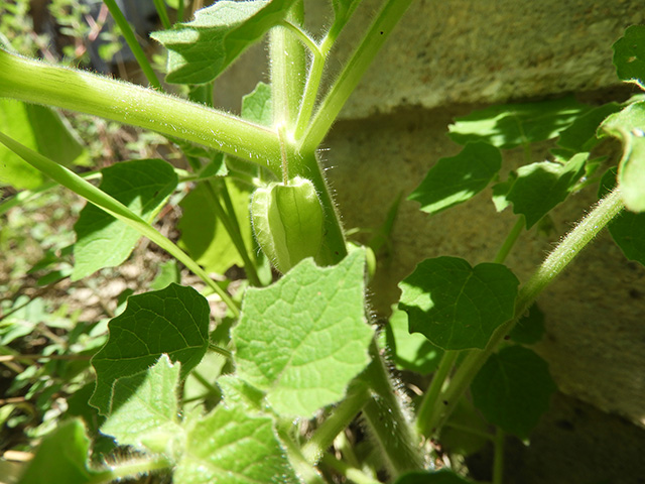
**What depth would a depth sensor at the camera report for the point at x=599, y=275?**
approx. 25.9 cm

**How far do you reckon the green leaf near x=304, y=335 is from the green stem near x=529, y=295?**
approx. 8.9 cm

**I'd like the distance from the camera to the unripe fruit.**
approx. 18.2 cm

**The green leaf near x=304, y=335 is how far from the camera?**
approx. 14.4 cm

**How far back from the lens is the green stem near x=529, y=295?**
approx. 20.1 cm

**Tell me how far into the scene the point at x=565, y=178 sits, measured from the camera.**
approx. 20.9 cm

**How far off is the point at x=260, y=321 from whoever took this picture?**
approx. 14.8 cm

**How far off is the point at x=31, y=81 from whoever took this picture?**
approx. 17.1 cm

